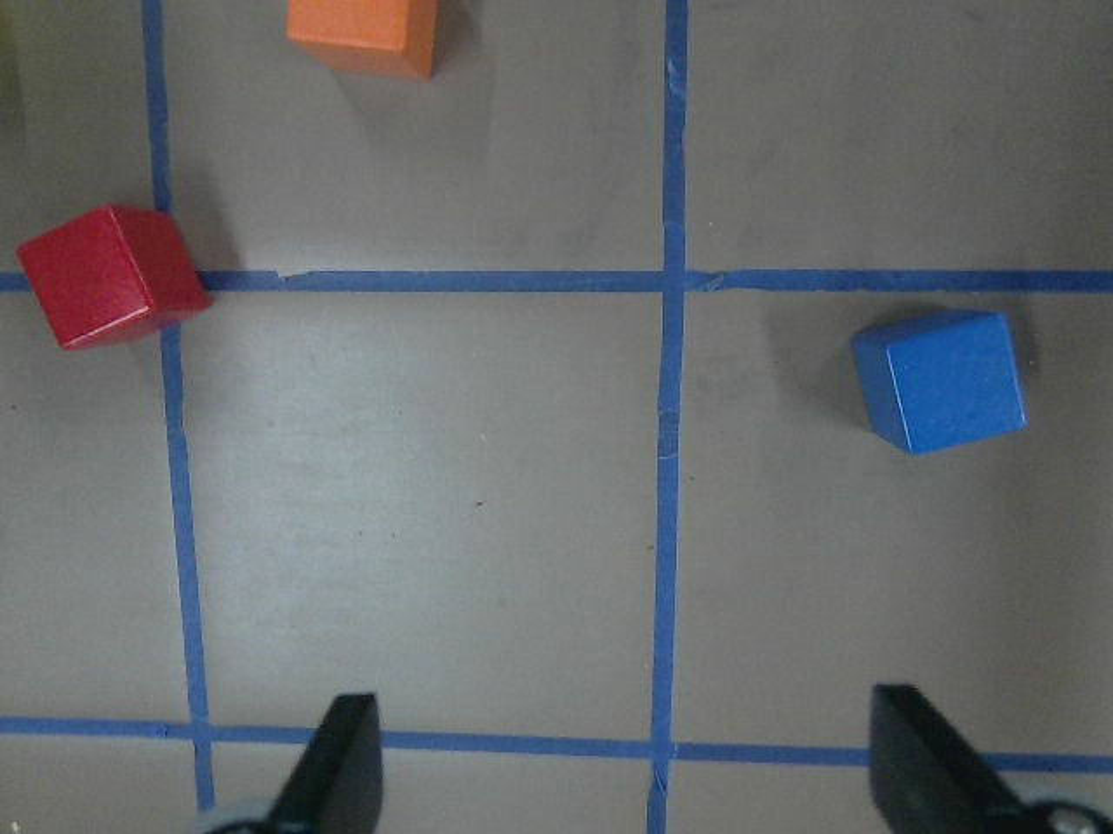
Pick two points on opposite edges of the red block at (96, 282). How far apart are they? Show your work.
Actual size ≈ 6.7 cm
Endpoints: (42, 307), (184, 244)
Size in pixels = √((184 − 42)² + (307 − 244)²) = 155 px
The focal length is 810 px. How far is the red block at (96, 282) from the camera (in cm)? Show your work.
Distance = focal length × actual size ÷ size in pixels = 810 × 6.7 ÷ 155 = 35.0 cm
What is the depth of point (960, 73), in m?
0.357
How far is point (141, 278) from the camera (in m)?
0.348
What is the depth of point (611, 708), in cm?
41.9
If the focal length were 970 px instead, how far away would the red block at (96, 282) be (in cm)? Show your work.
Distance = focal length × actual size ÷ size in pixels = 970 × 6.7 ÷ 155 = 41.9 cm
